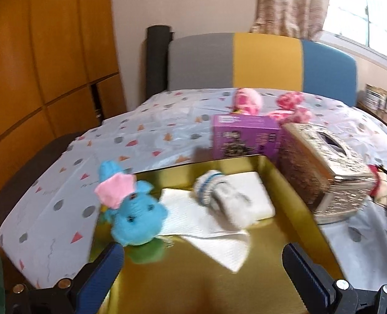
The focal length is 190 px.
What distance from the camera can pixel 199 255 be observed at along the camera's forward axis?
0.747ft

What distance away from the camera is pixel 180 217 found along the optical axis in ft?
0.902

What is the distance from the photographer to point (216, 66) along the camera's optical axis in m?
0.983

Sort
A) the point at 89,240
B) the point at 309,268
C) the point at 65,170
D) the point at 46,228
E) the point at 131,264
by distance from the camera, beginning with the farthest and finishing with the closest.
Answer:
the point at 65,170
the point at 46,228
the point at 89,240
the point at 131,264
the point at 309,268

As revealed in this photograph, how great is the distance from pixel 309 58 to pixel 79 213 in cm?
120.8

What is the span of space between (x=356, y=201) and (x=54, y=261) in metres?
0.512

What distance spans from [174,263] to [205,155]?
0.258m

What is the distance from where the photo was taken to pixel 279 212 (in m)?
0.275

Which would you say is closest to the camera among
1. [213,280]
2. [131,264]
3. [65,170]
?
[213,280]

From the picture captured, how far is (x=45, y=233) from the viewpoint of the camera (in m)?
0.275

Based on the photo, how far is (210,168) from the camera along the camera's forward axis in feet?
1.082

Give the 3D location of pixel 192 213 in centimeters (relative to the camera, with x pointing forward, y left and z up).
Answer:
(27.8, 0.2, -8.5)

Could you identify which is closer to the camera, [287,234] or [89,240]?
[287,234]

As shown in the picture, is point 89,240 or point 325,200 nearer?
point 325,200

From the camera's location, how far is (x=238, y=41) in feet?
2.992

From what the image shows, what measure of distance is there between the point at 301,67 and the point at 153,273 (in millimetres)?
1123

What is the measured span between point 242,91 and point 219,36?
2.486 ft

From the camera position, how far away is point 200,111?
2.218ft

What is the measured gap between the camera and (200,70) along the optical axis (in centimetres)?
101.4

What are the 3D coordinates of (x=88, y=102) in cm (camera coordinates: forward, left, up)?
(107.5, 67.9, 37.9)

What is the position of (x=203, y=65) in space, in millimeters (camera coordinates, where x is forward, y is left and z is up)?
(1002, -52, 530)

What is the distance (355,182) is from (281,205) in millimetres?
131

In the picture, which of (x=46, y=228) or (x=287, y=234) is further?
(x=46, y=228)
